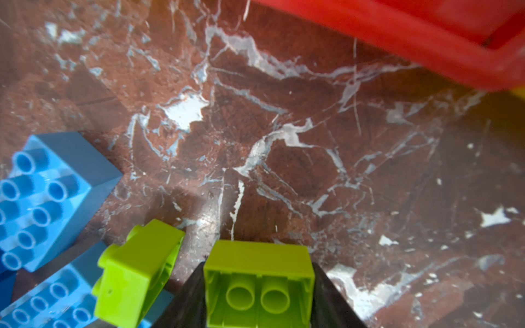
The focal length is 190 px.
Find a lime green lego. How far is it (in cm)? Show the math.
Pixel: (259, 277)
Opposite edges: (205, 284), (314, 284)
Apparent size = 314 - 205 = 109 px
True size ≈ 4.6 cm
Depth = focal length · true size / apparent size = 190 · 4.6 / 109 = 8.0 cm
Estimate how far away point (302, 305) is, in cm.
8.4
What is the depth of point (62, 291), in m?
0.09
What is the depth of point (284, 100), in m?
0.09
